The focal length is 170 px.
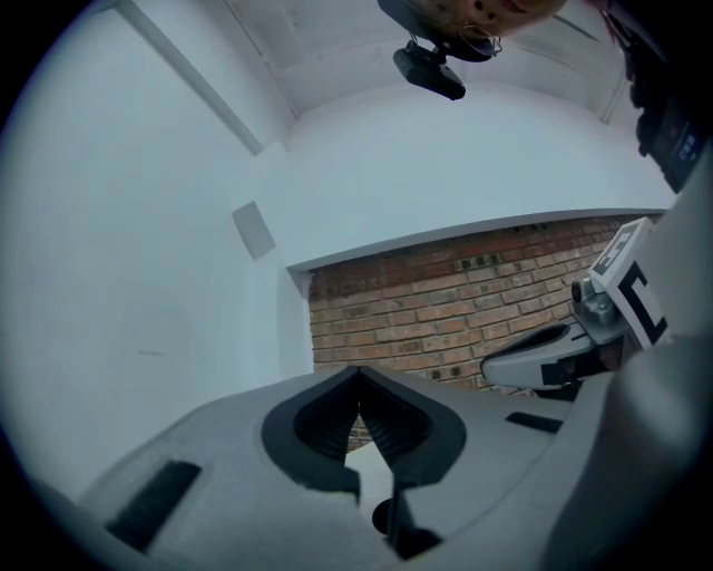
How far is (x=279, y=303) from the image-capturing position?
2.043 ft

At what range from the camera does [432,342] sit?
59.7 cm

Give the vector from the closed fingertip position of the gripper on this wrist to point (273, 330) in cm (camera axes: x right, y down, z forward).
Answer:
(-31.6, 11.9, 46.9)

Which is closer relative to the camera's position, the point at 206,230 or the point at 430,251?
the point at 206,230

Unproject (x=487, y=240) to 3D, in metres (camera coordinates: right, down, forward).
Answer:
(0.589, -0.199, 0.629)

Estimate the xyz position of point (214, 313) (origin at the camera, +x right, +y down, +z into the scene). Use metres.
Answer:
(-0.487, 0.101, 0.474)

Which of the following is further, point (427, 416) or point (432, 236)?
point (432, 236)

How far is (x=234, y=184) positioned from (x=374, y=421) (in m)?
0.991

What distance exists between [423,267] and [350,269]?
1.086 ft

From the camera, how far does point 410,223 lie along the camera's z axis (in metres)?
0.597

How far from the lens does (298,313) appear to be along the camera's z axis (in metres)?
0.714

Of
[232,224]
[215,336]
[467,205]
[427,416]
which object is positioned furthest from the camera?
[232,224]

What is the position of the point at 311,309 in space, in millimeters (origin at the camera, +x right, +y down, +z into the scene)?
(-215, 120, 787)

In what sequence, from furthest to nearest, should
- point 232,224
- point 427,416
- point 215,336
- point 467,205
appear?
point 232,224
point 467,205
point 215,336
point 427,416

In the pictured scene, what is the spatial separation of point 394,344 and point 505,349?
1.754 feet

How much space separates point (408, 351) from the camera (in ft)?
2.015

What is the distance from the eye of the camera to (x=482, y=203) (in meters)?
0.534

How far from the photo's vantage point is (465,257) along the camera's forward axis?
643 mm

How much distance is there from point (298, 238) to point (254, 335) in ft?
1.488

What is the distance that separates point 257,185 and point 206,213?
350mm

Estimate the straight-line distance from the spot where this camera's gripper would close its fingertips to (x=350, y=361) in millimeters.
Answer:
621

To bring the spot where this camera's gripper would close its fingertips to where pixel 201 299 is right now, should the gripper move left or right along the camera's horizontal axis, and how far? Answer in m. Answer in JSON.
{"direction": "left", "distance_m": 0.518}

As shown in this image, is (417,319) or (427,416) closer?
(427,416)

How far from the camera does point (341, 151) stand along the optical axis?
0.829m

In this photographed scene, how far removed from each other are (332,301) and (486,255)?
2.354 ft

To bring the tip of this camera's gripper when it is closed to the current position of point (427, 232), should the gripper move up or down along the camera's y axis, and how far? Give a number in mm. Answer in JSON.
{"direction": "up", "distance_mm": 246}

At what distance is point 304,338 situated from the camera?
70.9 cm
